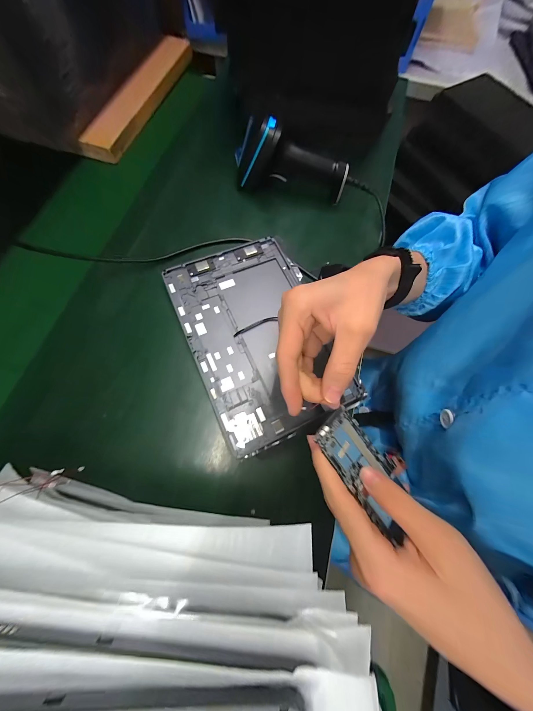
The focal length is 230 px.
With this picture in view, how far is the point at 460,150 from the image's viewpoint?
0.475m

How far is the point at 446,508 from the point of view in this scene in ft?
0.673

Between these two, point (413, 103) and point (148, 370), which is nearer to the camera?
point (148, 370)

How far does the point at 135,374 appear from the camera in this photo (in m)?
0.289

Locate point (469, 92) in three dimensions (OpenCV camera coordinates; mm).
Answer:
(401, -518, 456)

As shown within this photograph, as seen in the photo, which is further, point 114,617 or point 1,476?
point 1,476

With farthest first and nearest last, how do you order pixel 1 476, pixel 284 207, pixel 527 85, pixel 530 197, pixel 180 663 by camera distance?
1. pixel 527 85
2. pixel 284 207
3. pixel 530 197
4. pixel 1 476
5. pixel 180 663

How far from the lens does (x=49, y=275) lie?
1.014ft

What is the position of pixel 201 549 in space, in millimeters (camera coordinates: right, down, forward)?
(-39, 117, 140)

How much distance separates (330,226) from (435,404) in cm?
31.1

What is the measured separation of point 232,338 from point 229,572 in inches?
8.48

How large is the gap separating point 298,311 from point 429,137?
24.16 inches

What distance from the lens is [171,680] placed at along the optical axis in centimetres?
8.2

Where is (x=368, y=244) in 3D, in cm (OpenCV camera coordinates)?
(17.0, -18.4, 38.5)

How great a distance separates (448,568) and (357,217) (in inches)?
17.16

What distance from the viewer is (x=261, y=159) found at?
34.0 cm

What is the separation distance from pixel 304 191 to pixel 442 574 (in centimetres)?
46.8

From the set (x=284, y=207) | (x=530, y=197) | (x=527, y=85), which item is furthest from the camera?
(x=527, y=85)

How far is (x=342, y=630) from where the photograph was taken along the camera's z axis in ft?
0.338

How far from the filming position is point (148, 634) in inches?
3.72

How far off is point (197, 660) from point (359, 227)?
1.568 ft

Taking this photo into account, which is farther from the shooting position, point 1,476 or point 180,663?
point 1,476

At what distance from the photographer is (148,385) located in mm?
288
